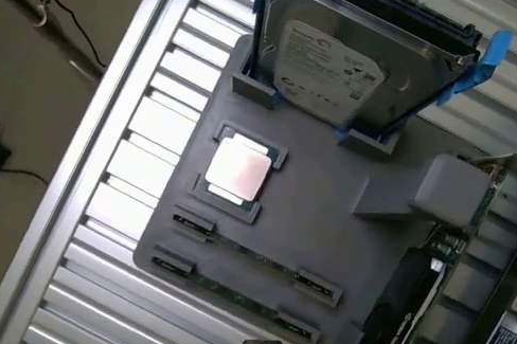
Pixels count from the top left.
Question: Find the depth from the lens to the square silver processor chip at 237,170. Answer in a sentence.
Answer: I'd say 13 in.

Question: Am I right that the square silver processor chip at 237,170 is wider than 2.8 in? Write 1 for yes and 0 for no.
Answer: 0

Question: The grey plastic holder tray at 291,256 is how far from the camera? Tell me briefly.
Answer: About 13 in from the camera.

